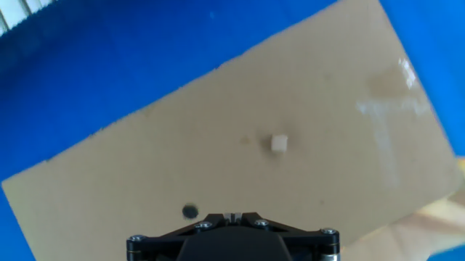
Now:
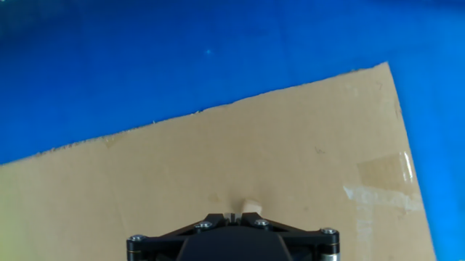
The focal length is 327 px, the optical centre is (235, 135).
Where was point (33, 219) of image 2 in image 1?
[98, 191]
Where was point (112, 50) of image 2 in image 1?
[131, 34]
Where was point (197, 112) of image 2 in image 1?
[214, 68]
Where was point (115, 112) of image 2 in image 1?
[145, 86]
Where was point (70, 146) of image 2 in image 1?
[116, 122]
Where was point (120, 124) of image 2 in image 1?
[152, 94]
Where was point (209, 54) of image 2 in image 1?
[213, 17]
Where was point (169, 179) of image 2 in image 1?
[203, 131]
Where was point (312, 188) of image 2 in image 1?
[328, 111]
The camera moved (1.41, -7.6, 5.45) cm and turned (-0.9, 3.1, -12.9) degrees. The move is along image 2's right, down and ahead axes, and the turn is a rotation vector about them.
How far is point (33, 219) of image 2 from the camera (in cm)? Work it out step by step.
Match in image 1: (98, 191)
Lens distortion: small
With the camera's turn undone = (98, 191) rotated by (0.9, -3.1, 12.9) degrees = (68, 152)
Shift in y = 152 - 219 = -67 px
Pixels from centre = 152 - 135 = 17 px
Depth = (focal length * move down - pixels from centre * move ahead) / shift = (327 * (-7.6) - 17 * 5.45) / (-67) = (-2485.2 - 92.65) / (-67) = -2577.85 / (-67) = 38.5 cm
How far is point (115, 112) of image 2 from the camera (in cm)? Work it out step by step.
Match in image 1: (145, 86)
Lens distortion: small
With the camera's turn undone = (145, 86) rotated by (0.9, -3.1, 12.9) degrees = (140, 59)
Shift in y = 59 - 112 = -53 px
Pixels from centre = 59 - 135 = -76 px
Depth = (focal length * move down - pixels from centre * move ahead) / shift = (327 * (-7.6) - (-76) * 5.45) / (-53) = (-2485.2 - (-414.2)) / (-53) = -2071 / (-53) = 39.1 cm
